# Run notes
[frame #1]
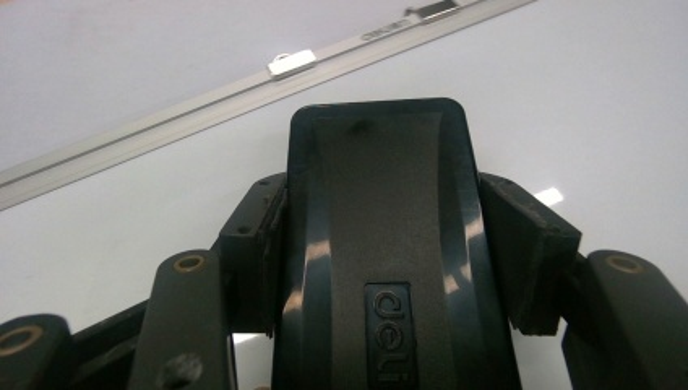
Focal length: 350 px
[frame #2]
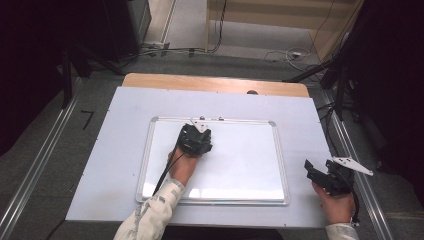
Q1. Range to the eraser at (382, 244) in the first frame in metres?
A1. 0.077 m

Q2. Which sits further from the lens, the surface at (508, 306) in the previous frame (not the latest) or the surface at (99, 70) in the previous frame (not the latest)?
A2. the surface at (99, 70) in the previous frame (not the latest)

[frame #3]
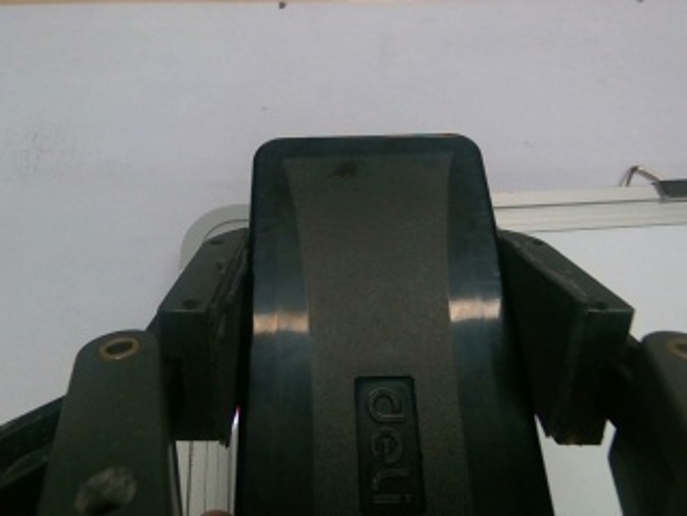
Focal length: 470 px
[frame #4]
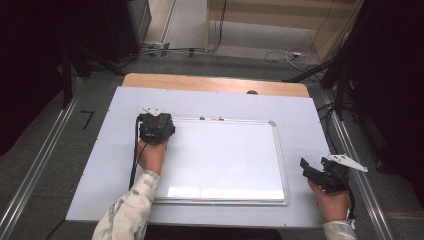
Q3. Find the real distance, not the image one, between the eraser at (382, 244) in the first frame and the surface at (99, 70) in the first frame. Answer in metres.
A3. 0.177 m

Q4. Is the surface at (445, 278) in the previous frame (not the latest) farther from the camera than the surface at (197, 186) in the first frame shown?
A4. nope

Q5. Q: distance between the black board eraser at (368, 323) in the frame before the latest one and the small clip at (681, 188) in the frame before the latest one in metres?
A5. 0.160 m

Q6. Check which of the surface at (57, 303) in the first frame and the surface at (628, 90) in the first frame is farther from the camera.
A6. the surface at (628, 90) in the first frame

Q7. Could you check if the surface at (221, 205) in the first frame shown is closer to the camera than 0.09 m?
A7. nope

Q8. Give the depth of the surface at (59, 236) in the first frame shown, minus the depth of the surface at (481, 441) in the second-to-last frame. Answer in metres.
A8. 0.052 m

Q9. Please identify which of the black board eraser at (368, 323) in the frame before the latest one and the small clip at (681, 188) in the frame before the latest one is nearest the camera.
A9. the black board eraser

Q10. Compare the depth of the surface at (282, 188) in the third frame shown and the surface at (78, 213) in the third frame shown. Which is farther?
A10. the surface at (78, 213) in the third frame shown

